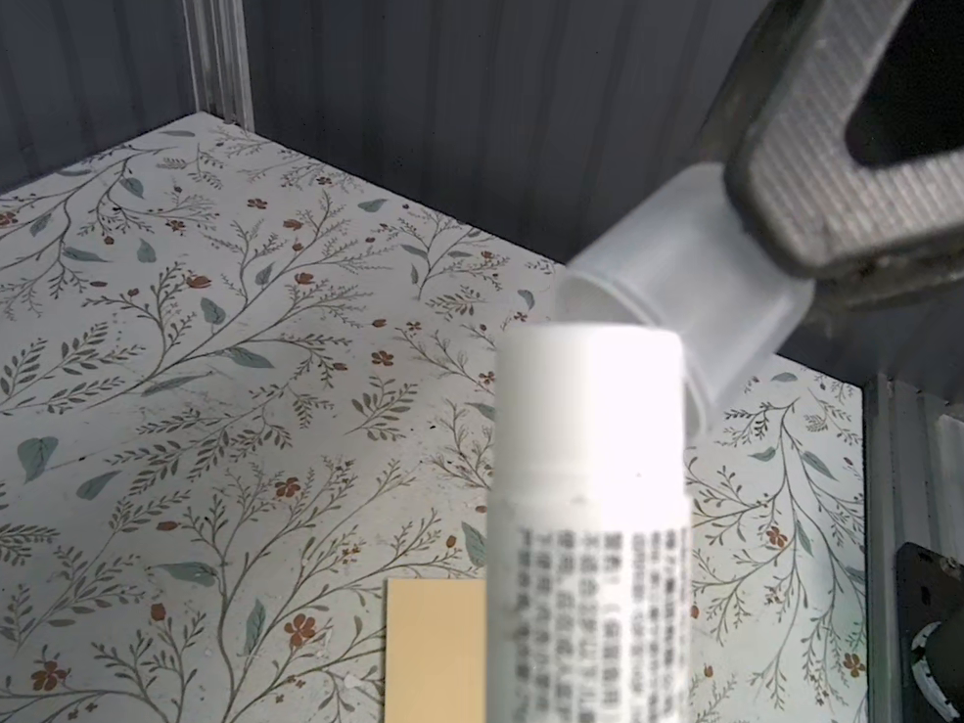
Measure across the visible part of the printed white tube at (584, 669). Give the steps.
Real size: about 2.3 cm
Edges: (486, 669), (690, 671)
Size in pixels = sqrt((690 - 486)^2 + (671 - 669)^2) = 204 px
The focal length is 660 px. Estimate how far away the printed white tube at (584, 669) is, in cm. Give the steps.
Depth = focal length * real size / size in pixels = 660 * 2.3 / 204 = 7.4 cm
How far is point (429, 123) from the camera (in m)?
0.650
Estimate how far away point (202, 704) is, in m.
0.309
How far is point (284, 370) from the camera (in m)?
0.460
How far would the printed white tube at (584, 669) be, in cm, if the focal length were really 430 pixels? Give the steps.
Depth = focal length * real size / size in pixels = 430 * 2.3 / 204 = 4.8 cm
